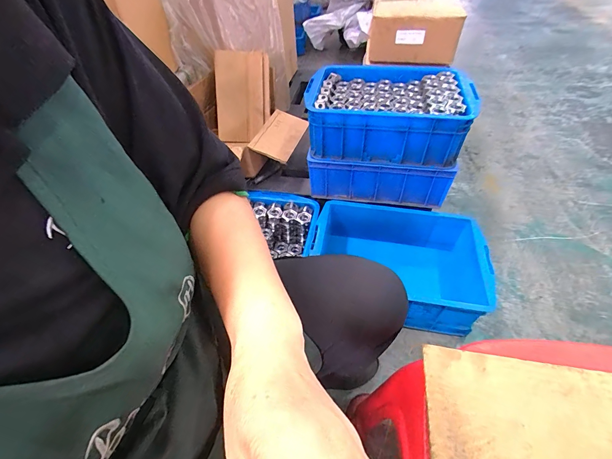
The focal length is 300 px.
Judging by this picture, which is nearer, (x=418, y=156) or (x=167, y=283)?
(x=167, y=283)

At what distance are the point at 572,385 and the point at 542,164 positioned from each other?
1.351 metres

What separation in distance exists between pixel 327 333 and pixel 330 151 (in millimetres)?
613

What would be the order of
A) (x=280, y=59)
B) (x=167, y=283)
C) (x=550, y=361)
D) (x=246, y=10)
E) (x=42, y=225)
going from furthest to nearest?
(x=280, y=59) → (x=246, y=10) → (x=550, y=361) → (x=167, y=283) → (x=42, y=225)

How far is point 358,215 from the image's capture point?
95.0cm

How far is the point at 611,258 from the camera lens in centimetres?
95.8

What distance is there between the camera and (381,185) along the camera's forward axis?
88.9 centimetres

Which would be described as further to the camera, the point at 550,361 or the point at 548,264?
the point at 548,264

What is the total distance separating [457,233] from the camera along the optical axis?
865mm

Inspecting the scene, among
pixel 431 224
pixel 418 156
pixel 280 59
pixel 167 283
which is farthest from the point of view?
pixel 280 59

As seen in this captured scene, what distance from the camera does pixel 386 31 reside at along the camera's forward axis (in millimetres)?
926

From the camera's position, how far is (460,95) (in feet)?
2.577

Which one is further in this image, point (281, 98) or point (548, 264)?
point (281, 98)

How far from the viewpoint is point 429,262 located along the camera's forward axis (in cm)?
92.3

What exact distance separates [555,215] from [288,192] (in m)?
0.951

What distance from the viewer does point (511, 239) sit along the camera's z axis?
102.5 cm

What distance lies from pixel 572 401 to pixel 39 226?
404 mm

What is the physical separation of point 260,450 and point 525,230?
119.5cm

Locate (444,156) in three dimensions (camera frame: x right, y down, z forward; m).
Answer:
(0.356, -0.187, 0.778)

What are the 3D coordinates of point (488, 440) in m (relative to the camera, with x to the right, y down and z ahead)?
(0.146, 0.169, 0.241)

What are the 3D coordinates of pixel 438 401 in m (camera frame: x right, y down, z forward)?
(0.113, 0.147, 0.259)

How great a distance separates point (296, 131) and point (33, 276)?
38.28 inches

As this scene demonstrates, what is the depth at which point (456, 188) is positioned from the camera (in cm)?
121.2
